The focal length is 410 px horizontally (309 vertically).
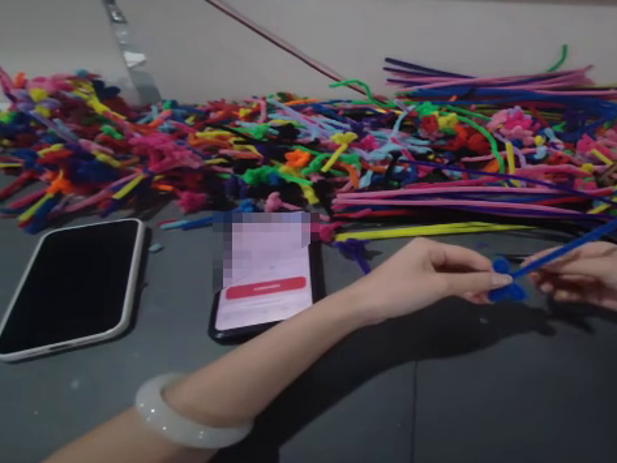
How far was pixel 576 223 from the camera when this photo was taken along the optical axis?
366 mm

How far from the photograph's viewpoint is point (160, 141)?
46.7 centimetres

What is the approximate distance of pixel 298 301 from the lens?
0.351 meters

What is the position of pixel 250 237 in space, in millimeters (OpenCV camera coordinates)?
(-49, 7, 426)

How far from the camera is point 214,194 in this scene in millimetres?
504

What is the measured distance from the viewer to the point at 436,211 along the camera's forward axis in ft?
1.359

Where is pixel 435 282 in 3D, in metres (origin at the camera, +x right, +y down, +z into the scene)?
(0.084, 0.046, 0.268)

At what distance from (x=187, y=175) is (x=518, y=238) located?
1.227 feet

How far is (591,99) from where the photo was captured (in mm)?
478

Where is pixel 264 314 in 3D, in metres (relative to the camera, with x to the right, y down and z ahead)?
(-0.029, 0.083, 0.349)

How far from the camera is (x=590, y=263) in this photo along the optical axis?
25.9 centimetres

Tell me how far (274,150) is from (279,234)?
0.153 metres

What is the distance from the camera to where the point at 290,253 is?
39.8 cm

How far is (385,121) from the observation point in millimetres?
543

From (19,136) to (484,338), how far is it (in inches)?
24.49
